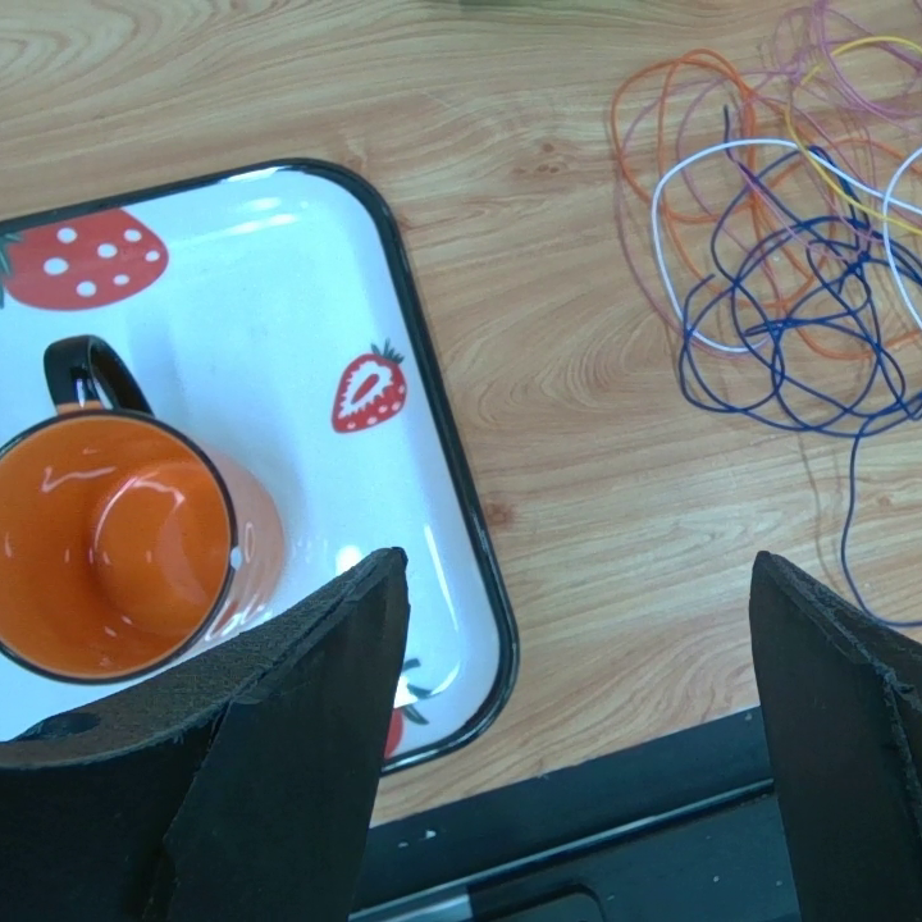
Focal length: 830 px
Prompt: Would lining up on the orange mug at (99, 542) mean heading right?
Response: no

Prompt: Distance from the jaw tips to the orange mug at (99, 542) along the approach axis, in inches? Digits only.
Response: 4.3

